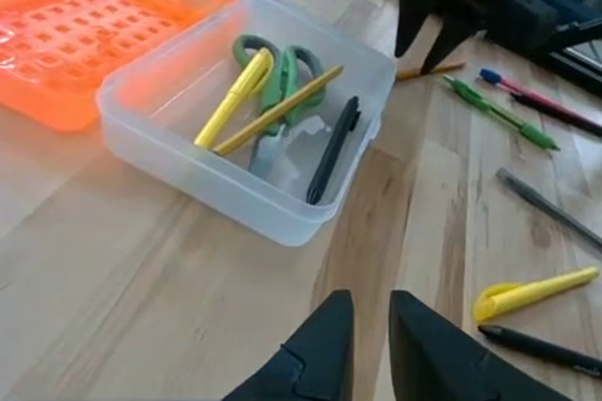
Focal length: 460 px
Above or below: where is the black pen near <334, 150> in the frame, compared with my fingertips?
above
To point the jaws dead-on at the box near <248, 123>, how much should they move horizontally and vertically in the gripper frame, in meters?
left by 0.067, up by 0.021
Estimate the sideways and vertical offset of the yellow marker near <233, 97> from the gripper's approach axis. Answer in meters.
left by 0.076, up by 0.037
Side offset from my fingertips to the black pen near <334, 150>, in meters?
left by 0.011
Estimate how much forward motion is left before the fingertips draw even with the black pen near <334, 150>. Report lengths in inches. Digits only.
8.6
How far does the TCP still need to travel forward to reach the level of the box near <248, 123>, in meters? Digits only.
0.214
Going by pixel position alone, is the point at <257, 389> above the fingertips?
no
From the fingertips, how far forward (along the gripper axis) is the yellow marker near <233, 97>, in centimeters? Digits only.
21.2
